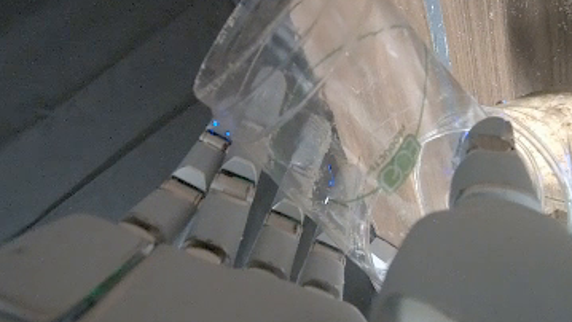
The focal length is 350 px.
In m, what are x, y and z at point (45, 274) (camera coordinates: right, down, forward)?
(-0.040, 0.018, 0.061)

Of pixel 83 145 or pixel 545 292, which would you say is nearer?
pixel 545 292

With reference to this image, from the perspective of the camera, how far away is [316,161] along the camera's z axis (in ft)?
0.37

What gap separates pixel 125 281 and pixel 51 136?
0.47 m

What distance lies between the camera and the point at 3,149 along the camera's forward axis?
1.432ft

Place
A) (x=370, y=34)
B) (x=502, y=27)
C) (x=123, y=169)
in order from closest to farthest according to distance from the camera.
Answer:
(x=370, y=34), (x=502, y=27), (x=123, y=169)

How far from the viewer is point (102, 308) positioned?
2.30 inches

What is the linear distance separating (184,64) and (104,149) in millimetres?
152

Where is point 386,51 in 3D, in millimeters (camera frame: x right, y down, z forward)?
(31, -31, 109)

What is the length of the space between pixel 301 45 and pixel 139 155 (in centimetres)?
46.0

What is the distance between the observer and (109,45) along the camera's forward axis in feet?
1.55

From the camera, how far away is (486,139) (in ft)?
0.34

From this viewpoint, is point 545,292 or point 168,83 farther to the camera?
point 168,83

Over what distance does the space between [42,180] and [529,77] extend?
56.2 centimetres

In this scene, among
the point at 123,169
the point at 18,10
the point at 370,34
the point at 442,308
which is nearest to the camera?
the point at 442,308

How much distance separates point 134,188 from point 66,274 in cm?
48.8

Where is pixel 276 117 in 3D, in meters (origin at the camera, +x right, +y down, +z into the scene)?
(-0.003, -0.012, 0.108)

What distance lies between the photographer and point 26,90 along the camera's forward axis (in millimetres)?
439

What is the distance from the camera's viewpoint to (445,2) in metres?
0.36

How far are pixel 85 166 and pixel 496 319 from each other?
20.57 inches

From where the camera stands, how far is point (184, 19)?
51.2 centimetres

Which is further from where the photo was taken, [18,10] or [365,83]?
[18,10]

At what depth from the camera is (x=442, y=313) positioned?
46mm
